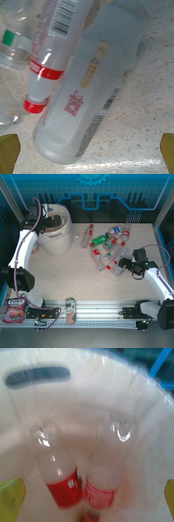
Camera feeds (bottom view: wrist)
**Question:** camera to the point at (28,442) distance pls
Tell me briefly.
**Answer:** Roughly 270 millimeters.

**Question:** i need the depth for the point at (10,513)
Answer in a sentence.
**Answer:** It's 81 millimeters away.

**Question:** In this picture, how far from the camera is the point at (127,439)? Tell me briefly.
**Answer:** About 198 millimeters from the camera.

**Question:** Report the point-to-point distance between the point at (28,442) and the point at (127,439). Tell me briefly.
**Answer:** About 184 millimeters.

